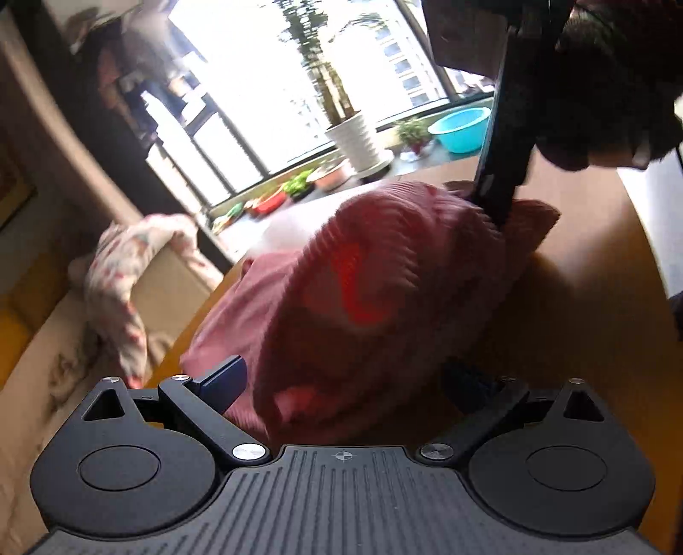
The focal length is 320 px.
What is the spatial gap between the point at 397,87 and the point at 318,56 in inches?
22.16

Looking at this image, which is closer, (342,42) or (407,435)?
(407,435)

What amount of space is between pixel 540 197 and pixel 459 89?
195.6cm

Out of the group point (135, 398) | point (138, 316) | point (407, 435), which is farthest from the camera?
point (138, 316)

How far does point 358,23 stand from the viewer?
1487 mm

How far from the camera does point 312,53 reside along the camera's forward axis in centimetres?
159.9

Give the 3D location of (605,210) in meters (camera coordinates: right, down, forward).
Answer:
(0.200, -0.055, 0.177)

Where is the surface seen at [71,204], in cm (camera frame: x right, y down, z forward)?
(-117.3, -34.2, 98.7)

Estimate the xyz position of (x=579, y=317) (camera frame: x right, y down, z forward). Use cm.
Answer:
(13.4, 2.0, 14.4)

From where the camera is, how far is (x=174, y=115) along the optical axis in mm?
2405

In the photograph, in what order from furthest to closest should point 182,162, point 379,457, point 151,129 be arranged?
point 182,162, point 151,129, point 379,457

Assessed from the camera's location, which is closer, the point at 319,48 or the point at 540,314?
the point at 540,314

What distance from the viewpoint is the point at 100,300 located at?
0.651 m

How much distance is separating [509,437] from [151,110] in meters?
3.152

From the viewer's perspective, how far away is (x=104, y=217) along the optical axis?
962 millimetres

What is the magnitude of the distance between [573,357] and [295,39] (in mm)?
2134

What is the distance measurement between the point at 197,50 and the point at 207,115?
38.51 inches

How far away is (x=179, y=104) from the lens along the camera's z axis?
2.246 metres

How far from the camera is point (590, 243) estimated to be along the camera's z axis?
0.170 m

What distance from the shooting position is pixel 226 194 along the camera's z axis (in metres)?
3.565

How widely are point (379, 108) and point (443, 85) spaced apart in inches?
19.27

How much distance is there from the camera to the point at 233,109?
252.3 cm

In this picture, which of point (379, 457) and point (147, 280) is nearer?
point (379, 457)
